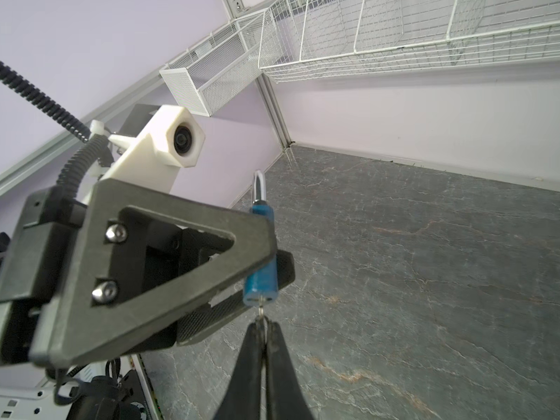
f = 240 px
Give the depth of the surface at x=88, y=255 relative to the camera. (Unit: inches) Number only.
3.2
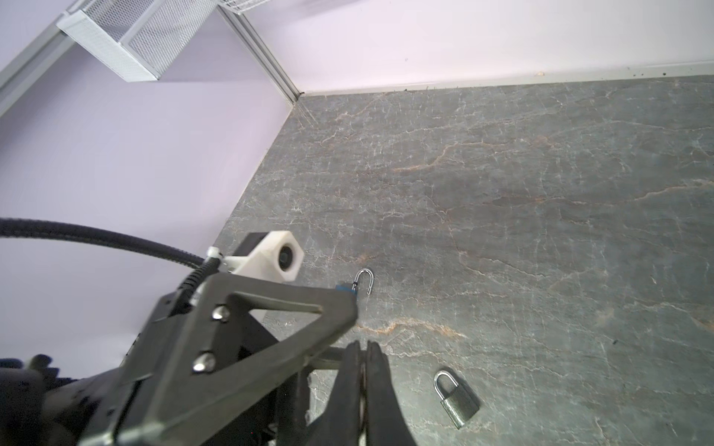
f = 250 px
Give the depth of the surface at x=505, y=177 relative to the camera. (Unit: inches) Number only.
14.9
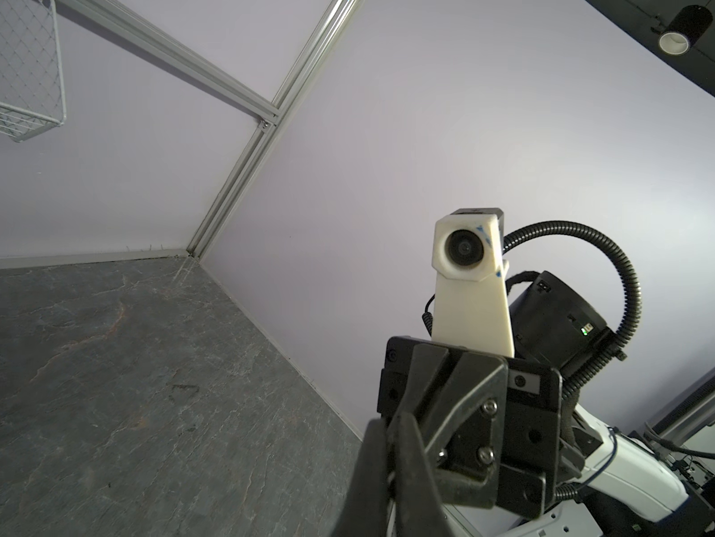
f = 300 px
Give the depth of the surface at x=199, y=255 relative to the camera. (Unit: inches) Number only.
32.8
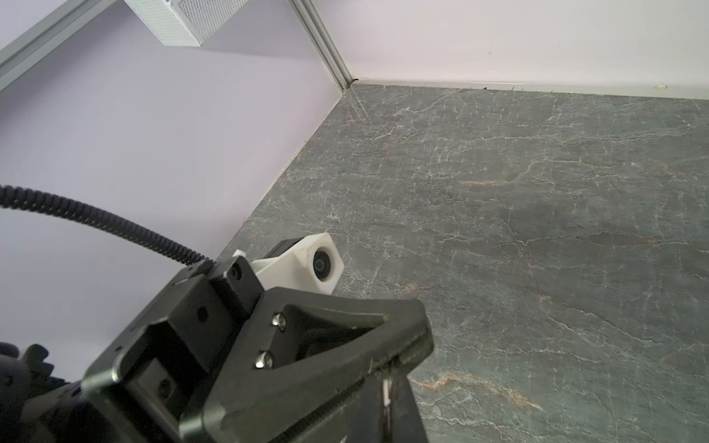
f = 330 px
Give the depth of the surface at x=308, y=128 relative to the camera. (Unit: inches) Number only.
31.0
